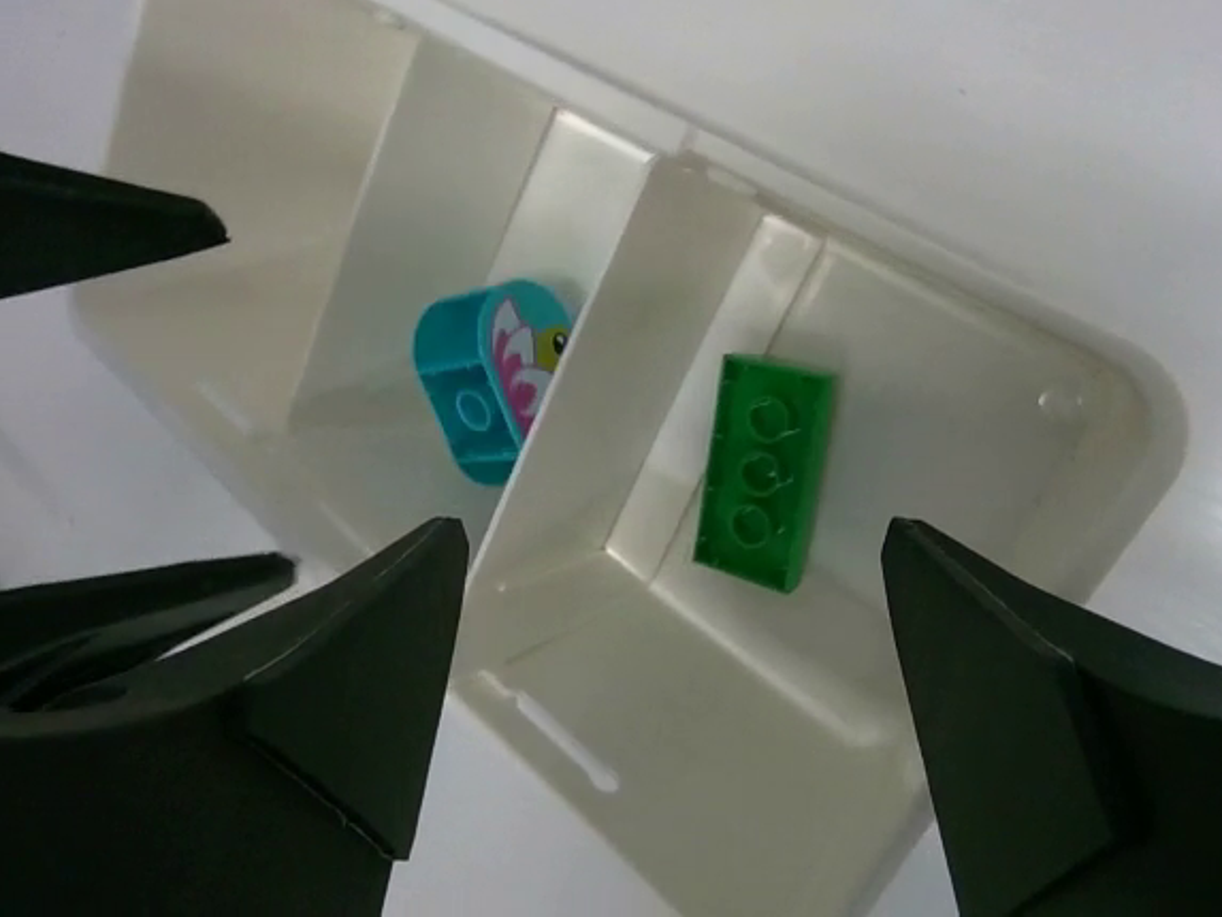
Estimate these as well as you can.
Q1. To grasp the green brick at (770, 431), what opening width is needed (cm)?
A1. about 3.3 cm

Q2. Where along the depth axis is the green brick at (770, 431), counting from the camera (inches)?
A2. about 9.4 in

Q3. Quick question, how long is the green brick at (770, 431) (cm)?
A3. about 6.4 cm

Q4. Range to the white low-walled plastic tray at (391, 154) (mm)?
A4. about 239 mm

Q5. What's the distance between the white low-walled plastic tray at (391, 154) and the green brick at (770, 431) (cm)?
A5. about 13.4 cm

